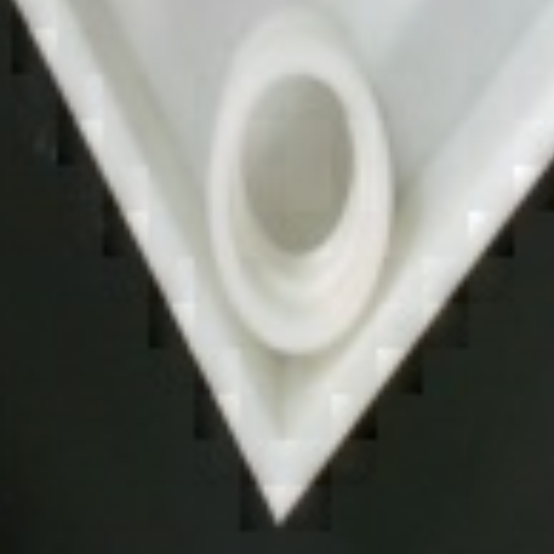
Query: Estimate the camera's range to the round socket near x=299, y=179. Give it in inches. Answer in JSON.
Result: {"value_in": 7.0}
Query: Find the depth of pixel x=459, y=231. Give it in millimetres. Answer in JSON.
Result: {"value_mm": 155}
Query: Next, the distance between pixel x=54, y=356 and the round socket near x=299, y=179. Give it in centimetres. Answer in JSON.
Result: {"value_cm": 5.6}
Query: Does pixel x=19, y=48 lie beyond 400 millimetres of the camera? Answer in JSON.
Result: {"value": false}
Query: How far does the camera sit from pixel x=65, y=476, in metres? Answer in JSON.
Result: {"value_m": 0.193}
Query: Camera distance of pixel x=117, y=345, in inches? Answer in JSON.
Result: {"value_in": 7.4}
